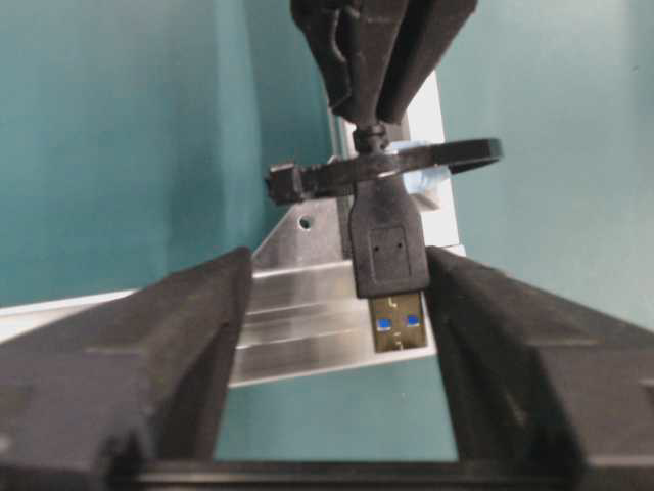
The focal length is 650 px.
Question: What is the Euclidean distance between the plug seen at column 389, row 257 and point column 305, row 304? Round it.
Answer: 0.05 metres

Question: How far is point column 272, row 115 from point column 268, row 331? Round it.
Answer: 0.07 metres

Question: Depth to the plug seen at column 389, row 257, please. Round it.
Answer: 0.14 metres

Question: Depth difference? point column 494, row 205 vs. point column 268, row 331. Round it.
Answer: 0.04 metres

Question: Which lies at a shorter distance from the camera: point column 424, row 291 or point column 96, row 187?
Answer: Point column 424, row 291

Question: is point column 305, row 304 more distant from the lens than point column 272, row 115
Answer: No

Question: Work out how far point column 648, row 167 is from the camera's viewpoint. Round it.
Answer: 0.22 metres

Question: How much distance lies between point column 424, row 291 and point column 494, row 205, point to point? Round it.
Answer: 0.08 metres

